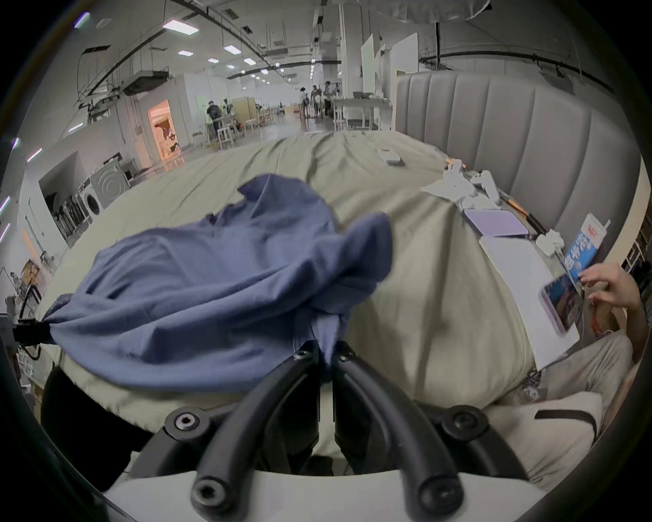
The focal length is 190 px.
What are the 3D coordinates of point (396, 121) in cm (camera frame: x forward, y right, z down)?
(82.4, 38.2, -75.8)

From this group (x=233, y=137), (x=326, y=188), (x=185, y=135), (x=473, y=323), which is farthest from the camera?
(x=185, y=135)

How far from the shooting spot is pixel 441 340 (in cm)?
14.8

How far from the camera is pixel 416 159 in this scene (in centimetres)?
50.1

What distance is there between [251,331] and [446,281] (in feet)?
0.68

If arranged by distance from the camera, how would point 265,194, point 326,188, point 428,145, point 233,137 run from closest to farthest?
point 265,194 → point 326,188 → point 428,145 → point 233,137

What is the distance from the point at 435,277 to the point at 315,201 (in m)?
0.20

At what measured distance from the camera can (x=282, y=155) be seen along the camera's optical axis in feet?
1.86

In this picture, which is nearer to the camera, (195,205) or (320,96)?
(195,205)

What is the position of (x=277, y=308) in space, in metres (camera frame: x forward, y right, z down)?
(0.131, -0.034, 0.034)

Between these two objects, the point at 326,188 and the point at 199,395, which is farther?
the point at 326,188

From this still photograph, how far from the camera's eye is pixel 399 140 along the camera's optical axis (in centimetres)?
68.2

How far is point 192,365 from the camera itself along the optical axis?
4.87 inches

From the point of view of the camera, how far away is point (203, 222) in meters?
0.28

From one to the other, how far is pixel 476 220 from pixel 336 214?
251 mm

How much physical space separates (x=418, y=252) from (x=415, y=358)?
133mm

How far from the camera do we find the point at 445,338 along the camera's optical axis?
5.85 inches

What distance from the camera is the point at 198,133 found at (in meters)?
4.22

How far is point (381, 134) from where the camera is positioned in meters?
0.79

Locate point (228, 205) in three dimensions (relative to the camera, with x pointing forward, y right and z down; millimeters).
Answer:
(305, -173, -98)

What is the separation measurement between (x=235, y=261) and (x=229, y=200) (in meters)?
0.22

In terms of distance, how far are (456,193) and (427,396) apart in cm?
39.4
